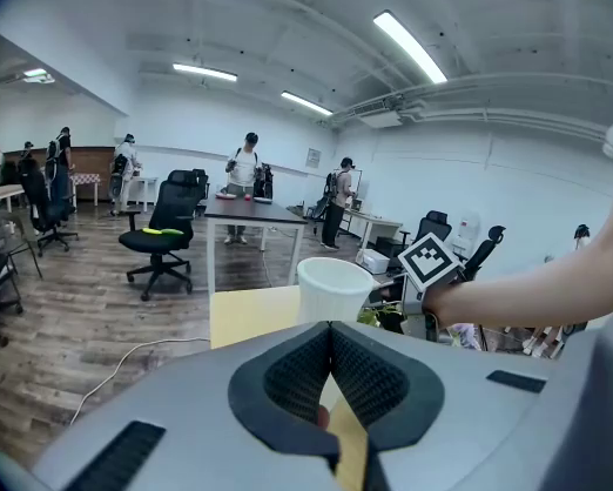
the point at (278, 226) depth estimate ... 1.48 m
more distant of the point at (288, 149) / the point at (442, 157) ... the point at (288, 149)
proximity winner the point at (406, 166) vs the point at (195, 236) ... the point at (195, 236)
closer to viewer the point at (233, 209) vs the point at (227, 321) ... the point at (227, 321)
